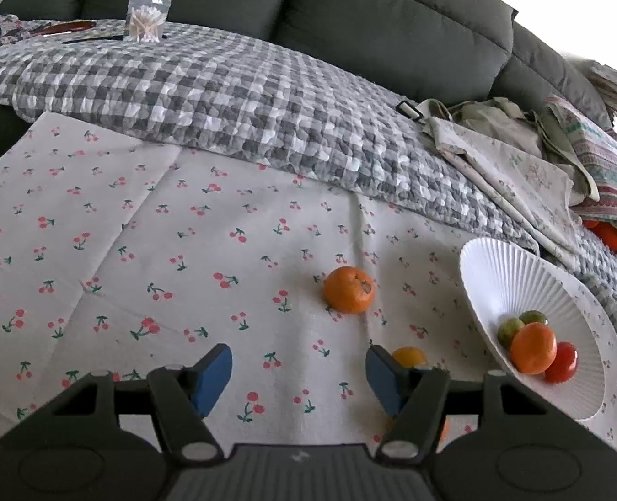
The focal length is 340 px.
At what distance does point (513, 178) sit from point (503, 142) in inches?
4.79

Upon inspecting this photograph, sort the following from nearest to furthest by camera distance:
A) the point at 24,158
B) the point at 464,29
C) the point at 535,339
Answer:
1. the point at 535,339
2. the point at 24,158
3. the point at 464,29

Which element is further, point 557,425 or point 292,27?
point 292,27

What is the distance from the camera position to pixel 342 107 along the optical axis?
40.6 centimetres

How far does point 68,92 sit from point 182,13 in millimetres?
556

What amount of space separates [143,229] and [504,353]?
31.3cm

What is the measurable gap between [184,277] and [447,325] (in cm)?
21.8

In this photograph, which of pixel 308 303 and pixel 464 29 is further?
pixel 464 29

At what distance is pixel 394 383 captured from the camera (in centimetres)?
10.0

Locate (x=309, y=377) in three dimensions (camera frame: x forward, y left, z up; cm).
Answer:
(19.5, -0.1, -7.6)

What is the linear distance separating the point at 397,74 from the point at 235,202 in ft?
2.16

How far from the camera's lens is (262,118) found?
0.35m

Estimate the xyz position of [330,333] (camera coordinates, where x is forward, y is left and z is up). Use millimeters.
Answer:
(226, -15, -56)

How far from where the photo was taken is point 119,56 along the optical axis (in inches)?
12.96

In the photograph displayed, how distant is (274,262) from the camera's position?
261mm

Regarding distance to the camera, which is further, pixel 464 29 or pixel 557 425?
pixel 464 29

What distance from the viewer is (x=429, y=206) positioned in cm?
38.2

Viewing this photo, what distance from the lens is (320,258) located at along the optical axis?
28.0 centimetres

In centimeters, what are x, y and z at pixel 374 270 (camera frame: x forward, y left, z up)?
(29.0, -5.7, -1.7)

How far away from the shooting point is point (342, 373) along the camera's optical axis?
206mm

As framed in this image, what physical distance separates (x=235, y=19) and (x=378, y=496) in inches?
36.11

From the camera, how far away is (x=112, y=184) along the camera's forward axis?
264 mm

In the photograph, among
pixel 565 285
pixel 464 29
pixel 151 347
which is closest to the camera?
pixel 151 347
